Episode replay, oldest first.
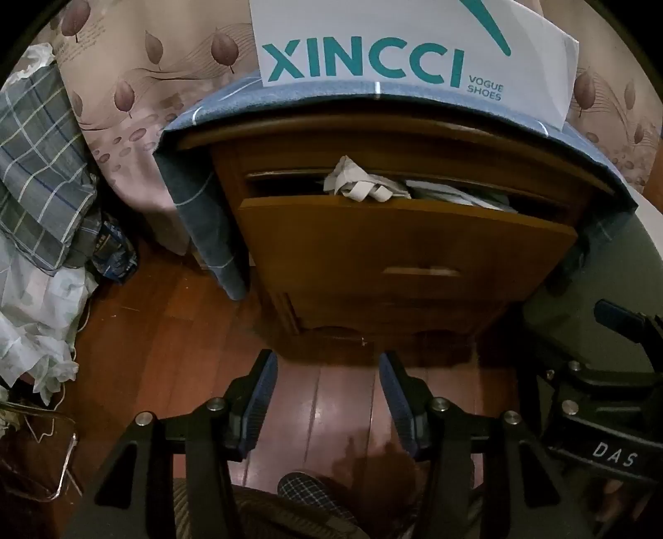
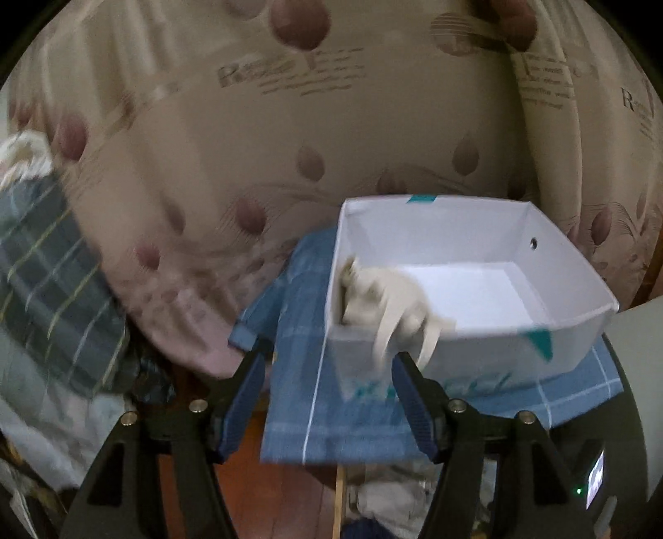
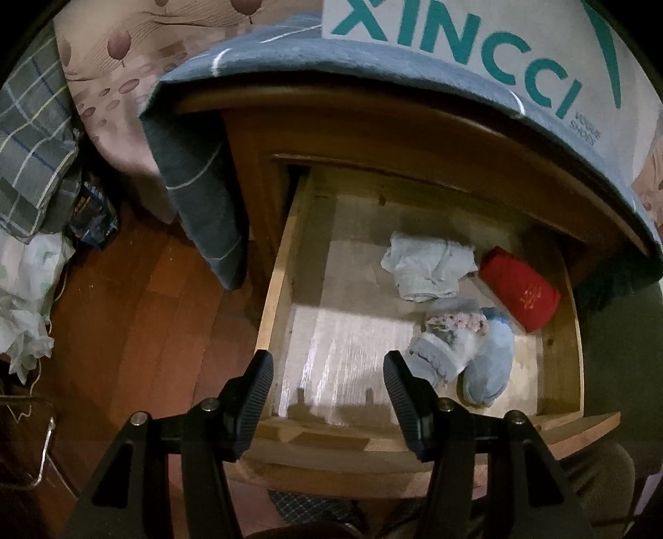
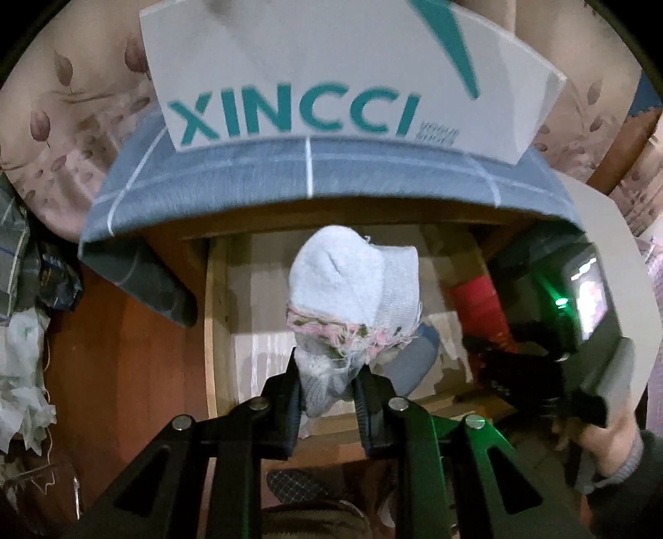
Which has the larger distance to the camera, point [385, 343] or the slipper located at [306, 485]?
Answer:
slipper located at [306, 485]
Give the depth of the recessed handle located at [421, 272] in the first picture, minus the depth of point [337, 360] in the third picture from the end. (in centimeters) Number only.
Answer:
16.2
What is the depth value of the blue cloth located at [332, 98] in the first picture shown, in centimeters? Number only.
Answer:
14.9
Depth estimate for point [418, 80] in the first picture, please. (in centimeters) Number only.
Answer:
16.3
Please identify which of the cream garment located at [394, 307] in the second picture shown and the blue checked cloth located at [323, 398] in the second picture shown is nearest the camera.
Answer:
cream garment
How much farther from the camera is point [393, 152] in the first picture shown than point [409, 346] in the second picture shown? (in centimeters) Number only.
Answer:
6.2
